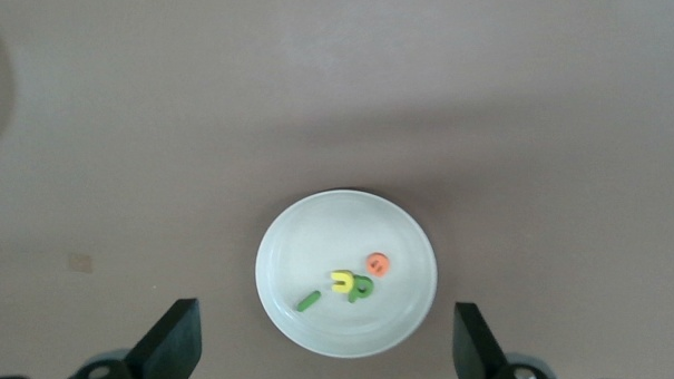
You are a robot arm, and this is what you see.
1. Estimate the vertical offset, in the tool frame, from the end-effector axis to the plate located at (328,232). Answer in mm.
It's 66 millimeters down in the gripper's frame.
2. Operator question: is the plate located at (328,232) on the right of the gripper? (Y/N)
N
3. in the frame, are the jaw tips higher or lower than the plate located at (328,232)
The jaw tips are lower in the frame.
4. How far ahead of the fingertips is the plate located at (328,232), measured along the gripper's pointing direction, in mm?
That'd be 317 millimeters.
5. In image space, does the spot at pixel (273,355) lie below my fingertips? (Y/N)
Y.
